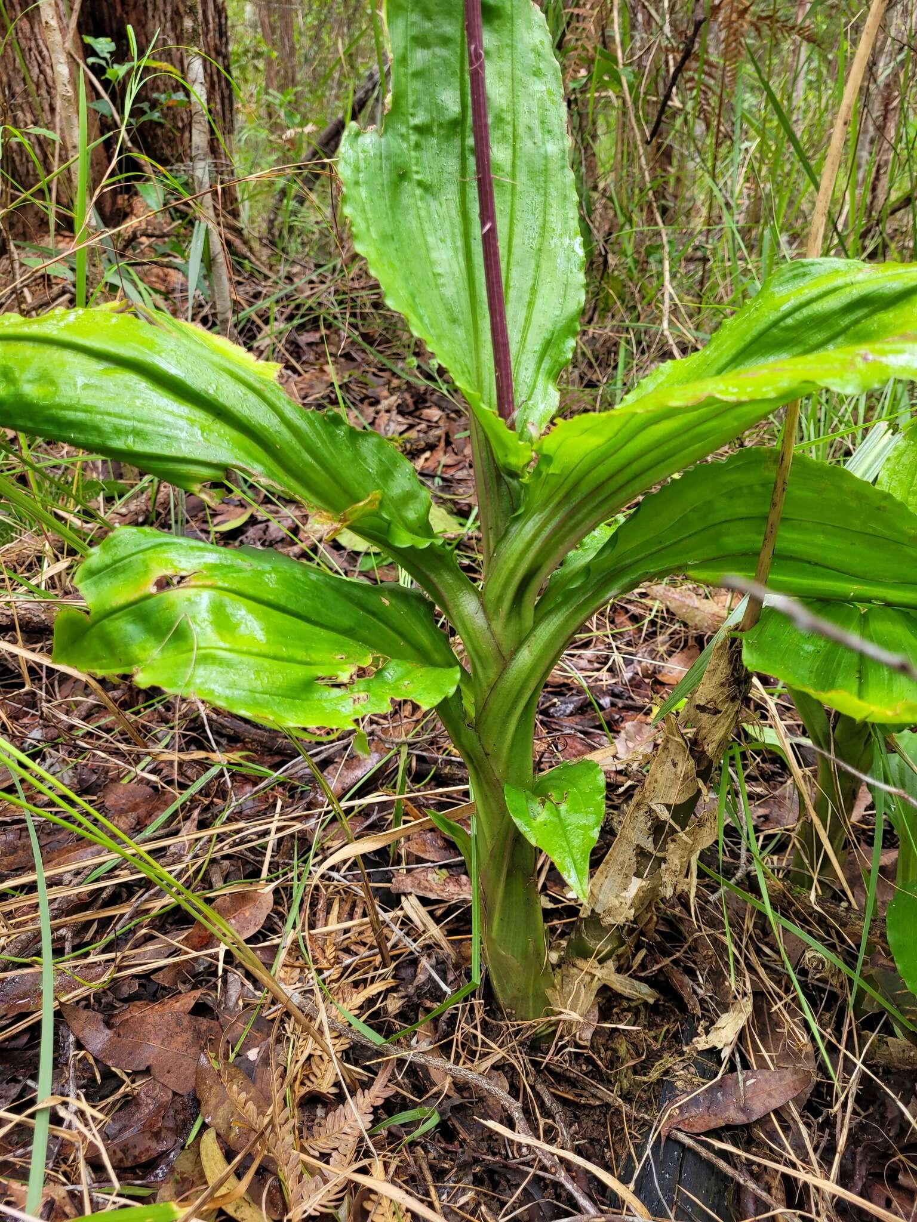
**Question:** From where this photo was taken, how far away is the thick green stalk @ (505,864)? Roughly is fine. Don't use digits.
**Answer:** Five hundred seventy-two millimetres

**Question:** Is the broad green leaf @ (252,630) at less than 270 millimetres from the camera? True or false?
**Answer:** False

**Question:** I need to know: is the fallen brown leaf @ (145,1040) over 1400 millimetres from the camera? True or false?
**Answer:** False

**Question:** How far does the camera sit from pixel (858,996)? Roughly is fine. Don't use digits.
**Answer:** Six hundred thirty-nine millimetres

